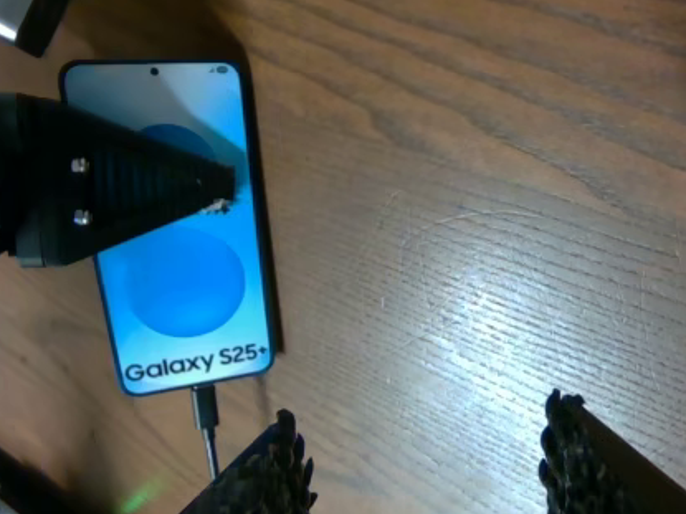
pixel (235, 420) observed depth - 332 millimeters
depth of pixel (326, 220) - 254 millimeters
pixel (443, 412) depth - 247 millimeters
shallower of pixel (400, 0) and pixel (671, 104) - pixel (671, 104)
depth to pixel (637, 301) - 186 millimeters
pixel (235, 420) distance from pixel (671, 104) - 283 millimeters
